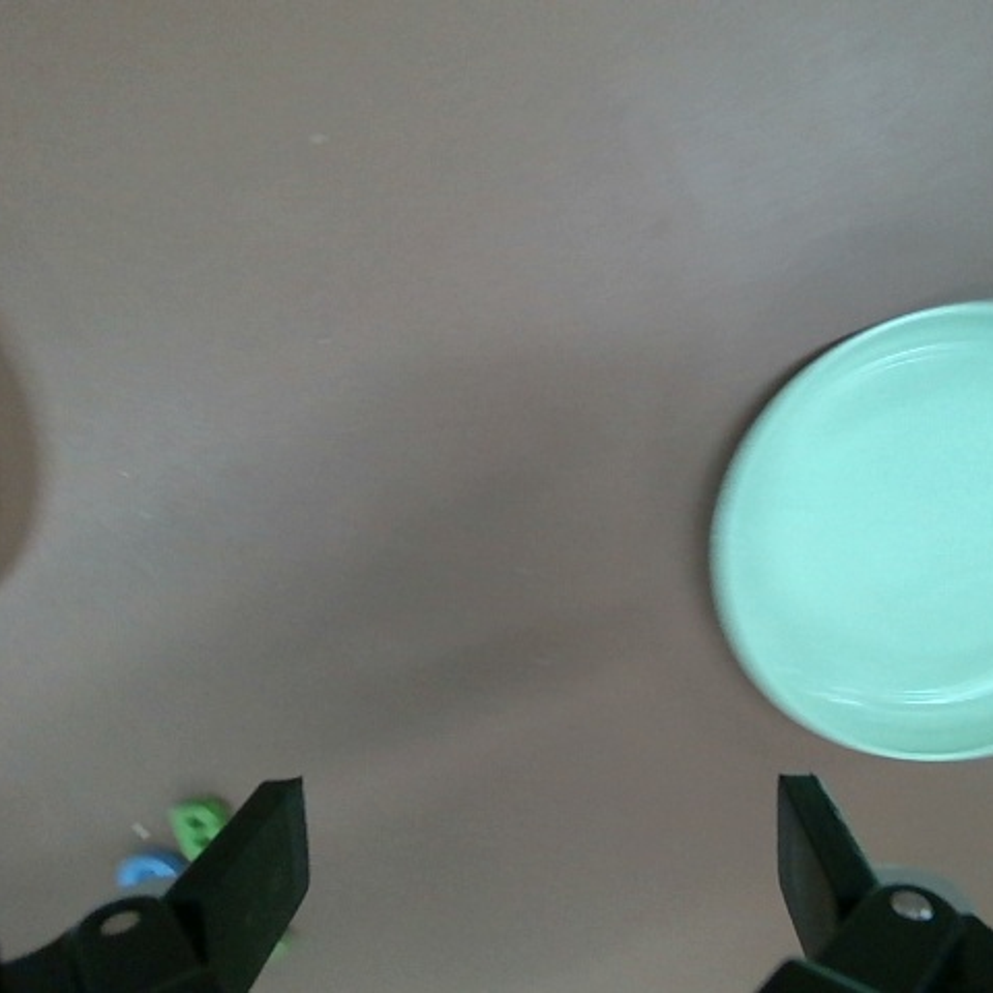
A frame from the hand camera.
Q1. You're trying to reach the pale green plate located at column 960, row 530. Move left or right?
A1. right

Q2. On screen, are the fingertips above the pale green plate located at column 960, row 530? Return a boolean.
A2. false

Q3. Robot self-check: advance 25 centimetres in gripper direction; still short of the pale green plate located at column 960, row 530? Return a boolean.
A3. false

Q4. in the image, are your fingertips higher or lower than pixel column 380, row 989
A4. higher

